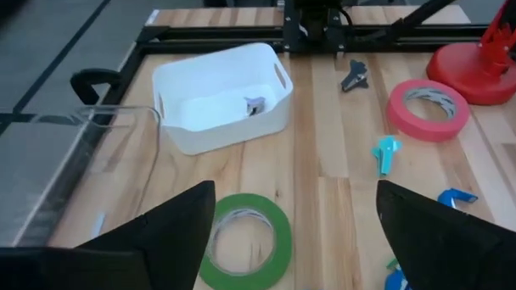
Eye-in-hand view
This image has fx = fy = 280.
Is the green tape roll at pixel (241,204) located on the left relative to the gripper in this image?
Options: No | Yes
Yes
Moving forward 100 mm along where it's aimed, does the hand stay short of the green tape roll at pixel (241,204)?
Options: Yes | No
Yes
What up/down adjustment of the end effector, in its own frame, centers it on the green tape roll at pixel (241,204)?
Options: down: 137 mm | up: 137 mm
down: 137 mm
